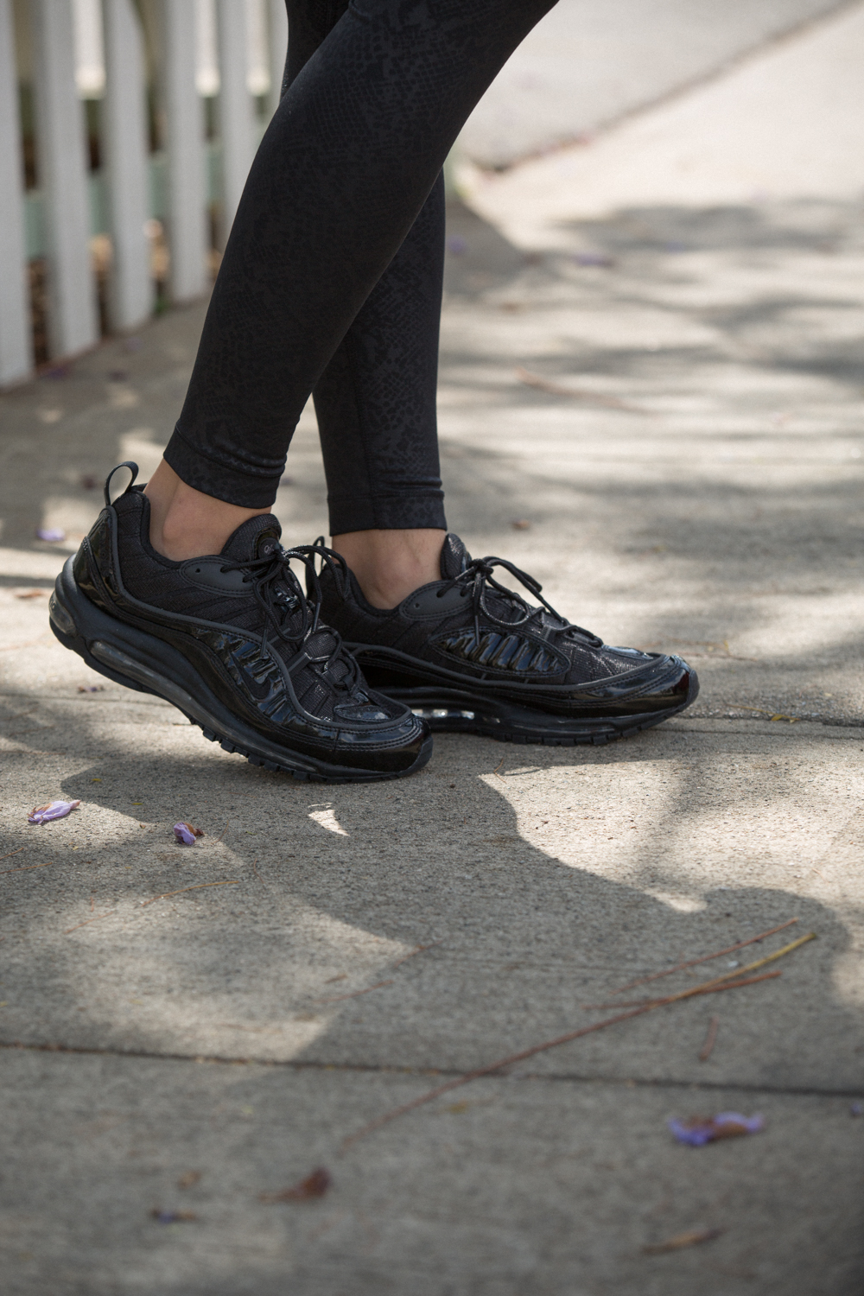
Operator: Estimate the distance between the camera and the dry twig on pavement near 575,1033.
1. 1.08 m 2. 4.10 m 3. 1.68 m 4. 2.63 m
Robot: 1.
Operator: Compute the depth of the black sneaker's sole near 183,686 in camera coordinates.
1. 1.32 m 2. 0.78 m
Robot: 1.
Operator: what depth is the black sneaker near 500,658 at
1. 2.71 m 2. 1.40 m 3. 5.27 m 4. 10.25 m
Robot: 2.
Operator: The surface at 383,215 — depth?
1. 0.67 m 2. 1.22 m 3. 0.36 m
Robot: 2.
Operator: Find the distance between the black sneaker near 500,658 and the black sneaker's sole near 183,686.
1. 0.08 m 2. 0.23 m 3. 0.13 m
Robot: 2.
